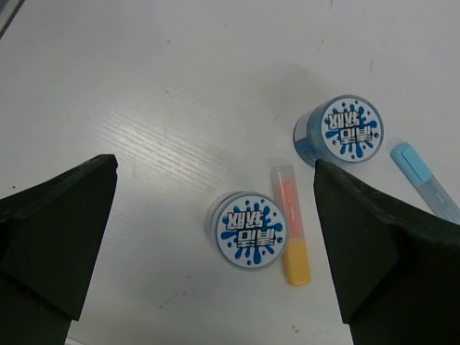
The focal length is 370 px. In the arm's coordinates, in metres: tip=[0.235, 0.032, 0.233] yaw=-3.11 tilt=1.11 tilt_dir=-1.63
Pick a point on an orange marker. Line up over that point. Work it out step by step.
Orange marker: pixel (296, 265)
Where the gripper would land: (183, 189)
Gap right in the image ≈ 0.111 m
Gap up in the image ≈ -0.072 m
Image right, in the arm's axes = (cos(yaw), sin(yaw)) = (cos(-3.11), sin(-3.11)) = (-1.000, -0.032)
Image up, in the arm's axes = (-sin(yaw), cos(yaw)) = (0.032, -1.000)
Move = gap right × image right + gap up × image up = 0.111 × (-1.000, -0.032) + (-0.072) × (0.032, -1.000) = (-0.113, 0.068) m
Goal = tip + move = (0.235, 0.032) + (-0.113, 0.068) = (0.122, 0.100) m
Distance to move = √((-0.113)² + 0.068²) = 0.132 m
Lined up before the move (within 0.02 m)? 0.132 ≥ 0.02, so no
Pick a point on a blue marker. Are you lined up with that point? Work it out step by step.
Blue marker: pixel (404, 154)
Where the gripper would land: (183, 189)
Gap right in the image ≈ 0.233 m
Gap up in the image ≈ 0.039 m
Image right, in the arm's axes = (cos(yaw), sin(yaw)) = (cos(-3.11), sin(-3.11)) = (-1.000, -0.032)
Image up, in the arm's axes = (-sin(yaw), cos(yaw)) = (0.032, -1.000)
Move = gap right × image right + gap up × image up = 0.233 × (-1.000, -0.032) + 0.039 × (0.032, -1.000) = (-0.232, -0.046) m
Goal = tip + move = (0.235, 0.032) + (-0.232, -0.046) = (0.003, -0.014) m
Distance to move = √((-0.232)² + (-0.046)²) = 0.237 m
Lined up (within 0.02 m)? 0.237 ≥ 0.02, so no
